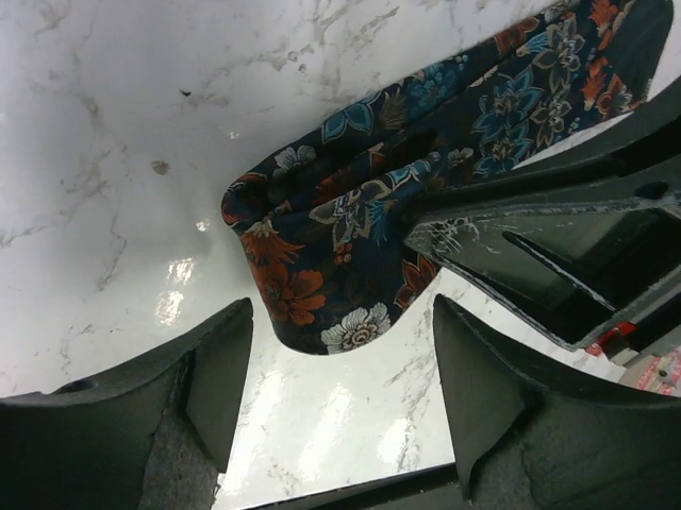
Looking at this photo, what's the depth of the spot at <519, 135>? About 21.9 centimeters.
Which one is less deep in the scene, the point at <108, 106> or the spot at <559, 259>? The point at <108, 106> is in front.
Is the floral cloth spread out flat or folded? The floral cloth is folded over on itself.
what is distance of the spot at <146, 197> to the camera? About 14.4 centimeters.
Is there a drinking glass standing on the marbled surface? No, there isn't one.
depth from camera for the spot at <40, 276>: 13.7 centimeters from the camera.
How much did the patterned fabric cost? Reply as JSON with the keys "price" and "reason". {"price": null, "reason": "The photo shows no price, so I can't tell what the fabric cost."}
